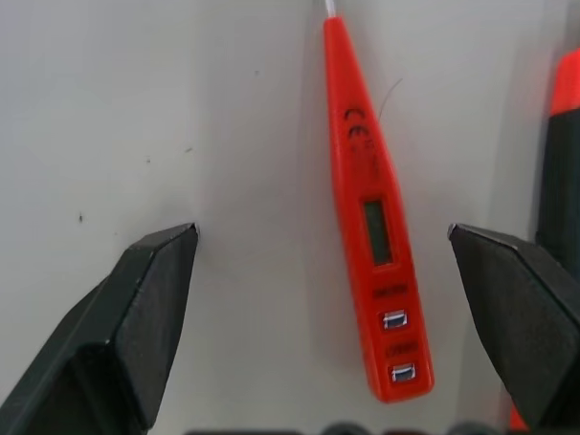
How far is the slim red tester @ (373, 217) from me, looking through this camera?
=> 9.6 centimeters.
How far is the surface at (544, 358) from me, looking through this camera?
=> 6.5 centimeters.
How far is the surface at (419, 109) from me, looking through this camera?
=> 10.9 centimeters.
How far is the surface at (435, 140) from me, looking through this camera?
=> 11.0 centimeters.
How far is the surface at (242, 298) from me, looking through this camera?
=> 10.5 centimeters.
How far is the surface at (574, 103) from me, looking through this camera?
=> 10.3 centimeters.
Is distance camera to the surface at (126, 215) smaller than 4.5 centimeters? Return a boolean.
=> False
